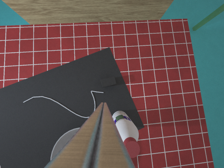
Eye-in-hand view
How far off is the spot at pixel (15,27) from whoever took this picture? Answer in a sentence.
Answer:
The camera sees the spot at pixel (15,27) at a depth of 33.4 cm.
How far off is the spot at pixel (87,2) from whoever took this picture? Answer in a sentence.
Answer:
The camera sees the spot at pixel (87,2) at a depth of 42.2 cm.
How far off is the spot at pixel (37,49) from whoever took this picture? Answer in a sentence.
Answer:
The camera sees the spot at pixel (37,49) at a depth of 32.9 cm.
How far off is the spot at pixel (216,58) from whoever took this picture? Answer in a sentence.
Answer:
The camera sees the spot at pixel (216,58) at a depth of 119.9 cm.
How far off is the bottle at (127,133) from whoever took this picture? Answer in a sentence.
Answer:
The camera sees the bottle at (127,133) at a depth of 17.6 cm.
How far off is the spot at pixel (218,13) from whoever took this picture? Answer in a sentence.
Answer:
The camera sees the spot at pixel (218,13) at a depth of 94.4 cm.
